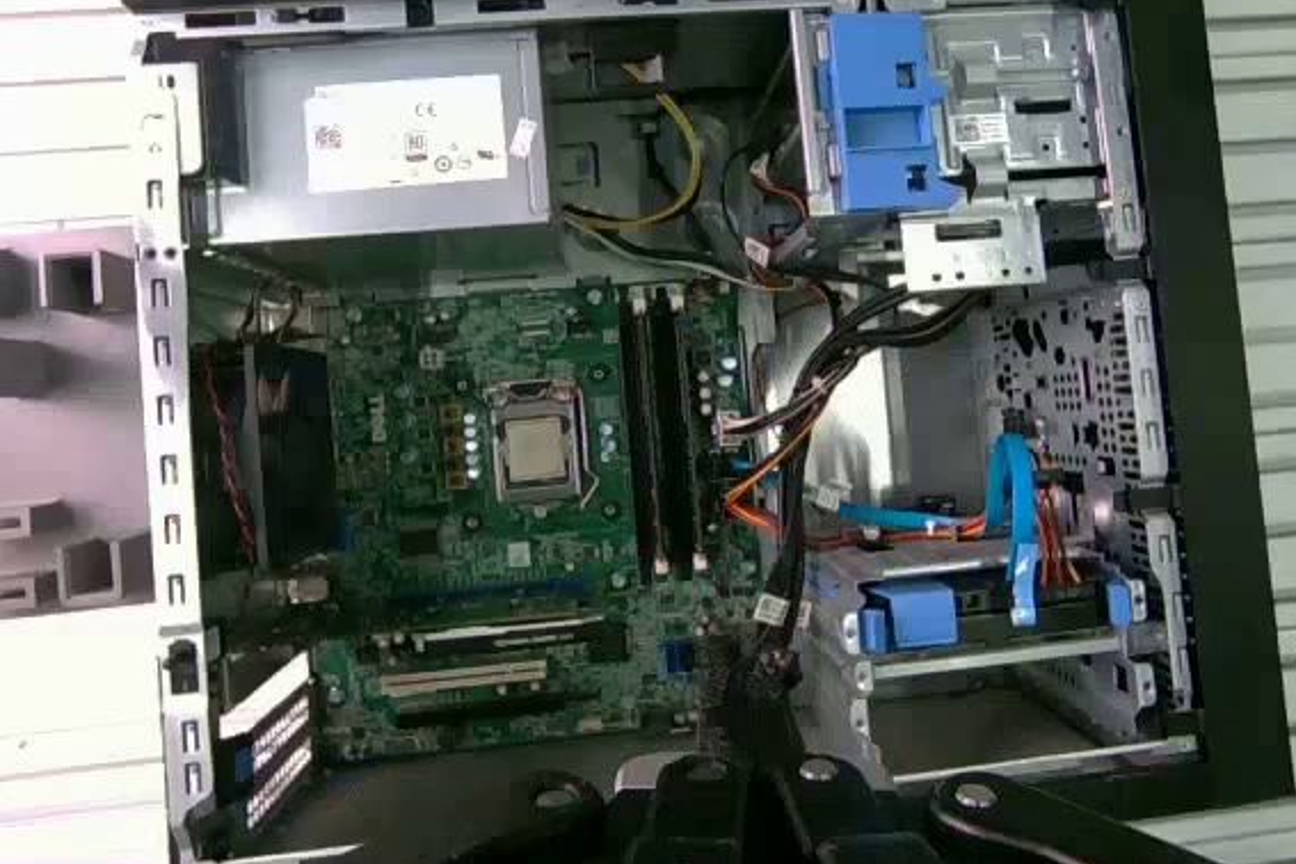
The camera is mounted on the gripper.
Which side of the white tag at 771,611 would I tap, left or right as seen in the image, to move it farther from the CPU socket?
left
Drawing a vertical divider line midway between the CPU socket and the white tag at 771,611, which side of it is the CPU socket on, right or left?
left
